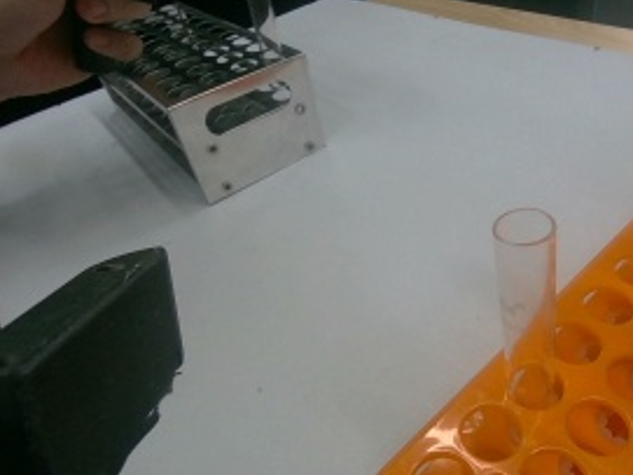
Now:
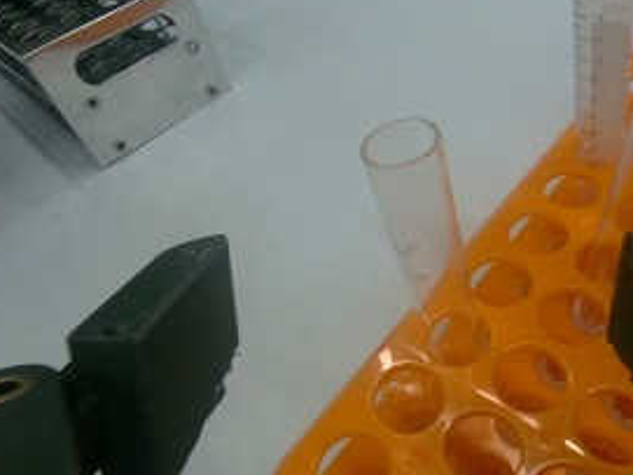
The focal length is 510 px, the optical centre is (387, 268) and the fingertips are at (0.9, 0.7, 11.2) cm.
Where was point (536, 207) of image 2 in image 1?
[606, 282]
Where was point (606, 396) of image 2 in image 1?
out of view
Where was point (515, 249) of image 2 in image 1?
[586, 316]
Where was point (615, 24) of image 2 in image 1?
out of view
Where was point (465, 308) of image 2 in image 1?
[544, 361]
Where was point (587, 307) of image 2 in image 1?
out of view
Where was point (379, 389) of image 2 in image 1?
[466, 420]
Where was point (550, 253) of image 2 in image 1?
[617, 324]
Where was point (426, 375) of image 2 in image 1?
[505, 415]
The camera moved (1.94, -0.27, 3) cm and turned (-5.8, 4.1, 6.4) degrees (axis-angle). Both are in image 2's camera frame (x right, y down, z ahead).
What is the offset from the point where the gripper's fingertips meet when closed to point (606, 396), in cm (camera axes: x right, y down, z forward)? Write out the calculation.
Match in image 1: out of view, so can't triangulate
Depth by eye: about 12.5 cm
Right of the camera = (x - centre x) * depth / focal length = (606 - 387) * 12.5 / 510 = 5.4 cm
Down from the camera = (y - centre y) * depth / focal length = (396 - 268) * 12.5 / 510 = 3.1 cm
From the fingertips = (right, down, depth) - fingertips = (5.4, 3.1, 12.5) - (0.9, 0.7, 11.2) = (4.5, 2.4, 1.3) cm
If I closed now, would that point be between the fingertips? no
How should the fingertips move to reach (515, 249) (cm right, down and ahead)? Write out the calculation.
Match in image 1: (586, 316)
Lens distortion: small
With the camera's turn undone = (586, 316) rotated by (5.8, -4.1, -6.4) degrees = (546, 244)
Disparity in x = 546 - 515 = 31 px
Pixels from centre = 546 - 387 = 159 px
Depth = (focal length * move right - pixels from centre * move ahead) / disparity = (510 * 1.94 - 159 * 3) / 31 = (989.4 - 477) / 31 = 512.4 / 31 = 16.5 cm
Right of the camera = (x - centre x) * depth / focal length = (515 - 387) * 16.5 / 510 = 4.1 cm
Down from the camera = (y - centre y) * depth / focal length = (249 - 268) * 16.5 / 510 = -0.6 cm
From the fingertips = (right, down, depth) - fingertips = (4.1, -0.6, 16.5) - (0.9, 0.7, 11.2) = (3.2, -1.3, 5.3) cm
If I closed now, would that point be between the fingertips? no
